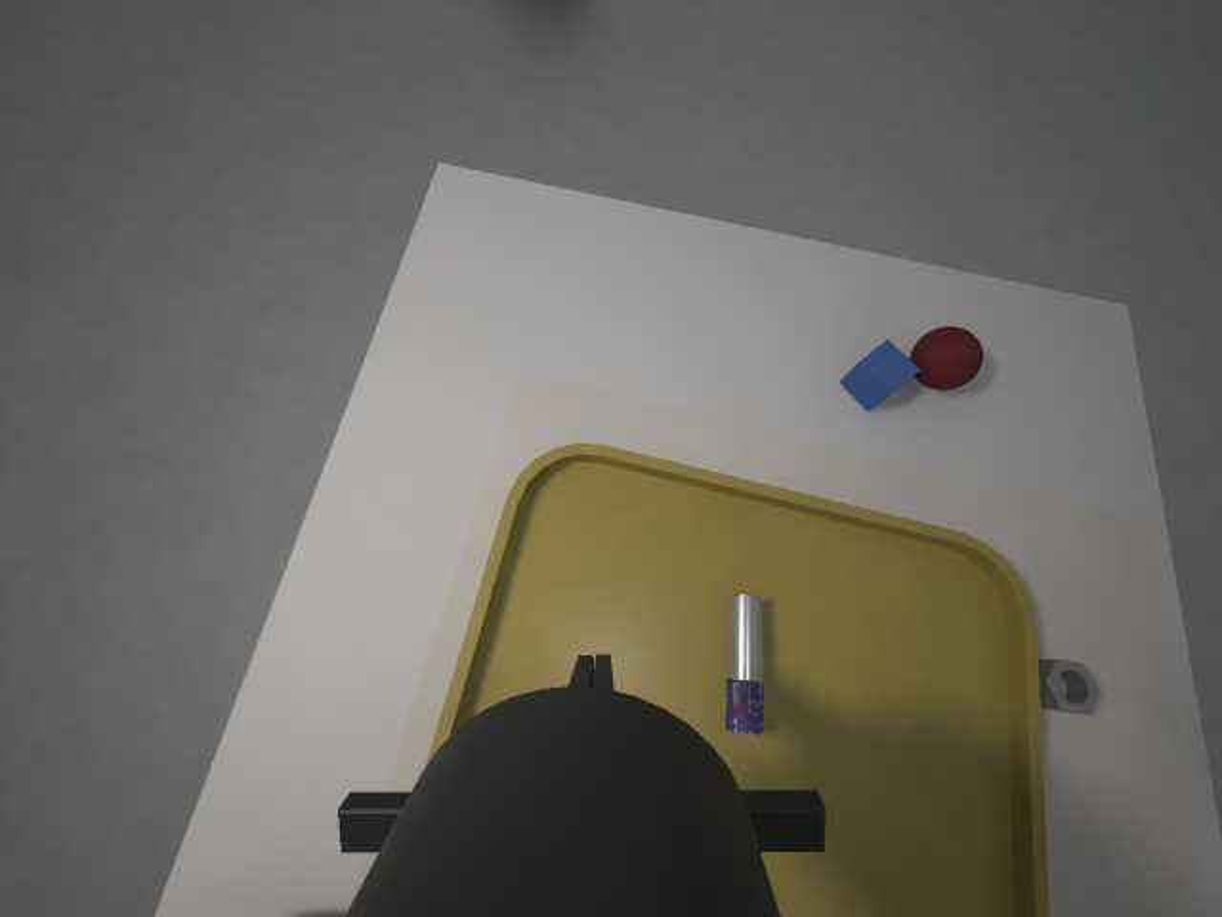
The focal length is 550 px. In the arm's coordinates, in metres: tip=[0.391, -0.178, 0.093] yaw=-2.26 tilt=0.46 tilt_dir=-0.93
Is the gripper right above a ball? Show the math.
Ball: pixel (948, 358)
Spot straight below the gripper: (580, 668)
Error right in the image ≈ 0.218 m
Error up in the image ≈ 0.172 m
Image right, in the arm's axes = (cos(yaw), sin(yaw)) = (cos(-2.26), sin(-2.26)) = (-0.636, -0.772)
Image up, in the arm's axes = (-sin(yaw), cos(yaw)) = (0.772, -0.636)
Move = error right * image right + error up * image up = 0.218 * (-0.636, -0.772) + 0.172 * (0.772, -0.636) = (-0.006, -0.278) m
New position = tip + move = (0.391, -0.178) + (-0.006, -0.278) = (0.385, -0.456) m
Distance to move = sqrt((-0.006)^2 + (-0.278)^2) = 0.278 m
Lined up (within 0.02 m)? 0.278 >= 0.02, so no
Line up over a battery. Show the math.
Battery: pixel (745, 663)
Spot straight below the gripper: (580, 668)
Error right in the image ≈ 0.080 m
Error up in the image ≈ 0.001 m
Image right, in the arm's axes = (cos(yaw), sin(yaw)) = (cos(-2.26), sin(-2.26)) = (-0.636, -0.772)
Image up, in the arm's axes = (-sin(yaw), cos(yaw)) = (0.772, -0.636)
Move = error right * image right + error up * image up = 0.080 * (-0.636, -0.772) + 0.001 * (0.772, -0.636) = (-0.050, -0.062) m
New position = tip + move = (0.391, -0.178) + (-0.050, -0.062) = (0.341, -0.240) m
Distance to move = sqrt((-0.050)^2 + (-0.062)^2) = 0.080 m
Lined up before moving (within 0.02 m)? 0.080 >= 0.02, so no
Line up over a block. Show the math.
Block: pixel (879, 375)
Spot straight below the gripper: (580, 668)
Error right in the image ≈ 0.178 m
Error up in the image ≈ 0.163 m
Image right, in the arm's axes = (cos(yaw), sin(yaw)) = (cos(-2.26), sin(-2.26)) = (-0.636, -0.772)
Image up, in the arm's axes = (-sin(yaw), cos(yaw)) = (0.772, -0.636)
Move = error right * image right + error up * image up = 0.178 * (-0.636, -0.772) + 0.163 * (0.772, -0.636) = (0.013, -0.241) m
New position = tip + move = (0.391, -0.178) + (0.013, -0.241) = (0.404, -0.419) m
Distance to move = sqrt(0.013^2 + (-0.241)^2) = 0.241 m
Lined up before moving (within 0.02 m)? 0.241 >= 0.02, so no
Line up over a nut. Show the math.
Nut: pixel (1074, 686)
Spot straight below the gripper: (580, 668)
Error right in the image ≈ 0.268 m
Error up in the image ≈ -0.014 m
Image right, in the arm's axes = (cos(yaw), sin(yaw)) = (cos(-2.26), sin(-2.26)) = (-0.636, -0.772)
Image up, in the arm's axes = (-sin(yaw), cos(yaw)) = (0.772, -0.636)
Move = error right * image right + error up * image up = 0.268 * (-0.636, -0.772) + (-0.014) * (0.772, -0.636) = (-0.181, -0.198) m
New position = tip + move = (0.391, -0.178) + (-0.181, -0.198) = (0.210, -0.376) m
Distance to move = sqrt((-0.181)^2 + (-0.198)^2) = 0.268 m
Lined up before moving (within 0.02 m)? 0.268 >= 0.02, so no
